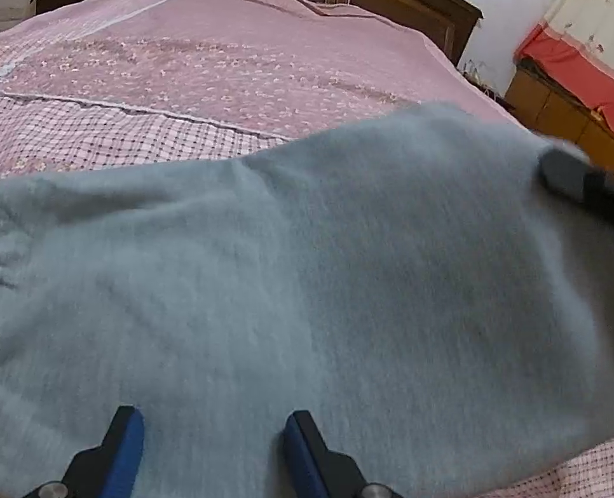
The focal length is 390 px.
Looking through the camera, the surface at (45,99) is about 257 mm away.
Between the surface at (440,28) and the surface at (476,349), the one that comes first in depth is the surface at (476,349).
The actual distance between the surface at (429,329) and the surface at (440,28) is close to 2887 mm.
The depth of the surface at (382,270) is 175 mm.
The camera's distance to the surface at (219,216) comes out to 182 mm.
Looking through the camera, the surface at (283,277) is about 166 mm away.
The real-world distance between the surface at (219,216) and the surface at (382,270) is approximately 80 mm.
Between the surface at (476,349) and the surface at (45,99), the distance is 347 mm.
